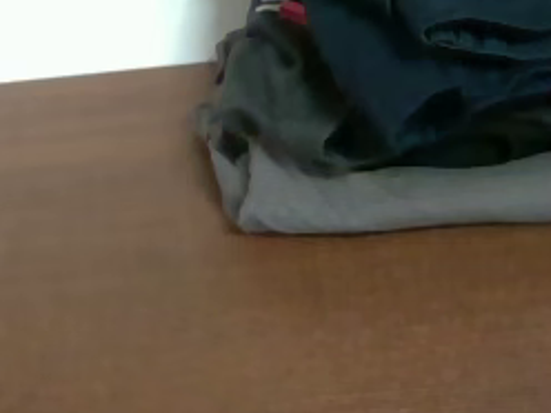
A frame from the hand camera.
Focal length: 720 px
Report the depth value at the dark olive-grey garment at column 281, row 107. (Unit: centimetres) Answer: The depth is 40 cm.
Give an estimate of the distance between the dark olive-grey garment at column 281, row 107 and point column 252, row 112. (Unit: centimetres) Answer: They're about 2 cm apart.
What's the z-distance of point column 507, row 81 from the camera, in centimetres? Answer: It's about 36 cm away.
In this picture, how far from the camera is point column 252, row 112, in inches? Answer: I'd estimate 16 in.
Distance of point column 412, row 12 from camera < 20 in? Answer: Yep
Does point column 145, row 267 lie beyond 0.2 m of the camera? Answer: Yep
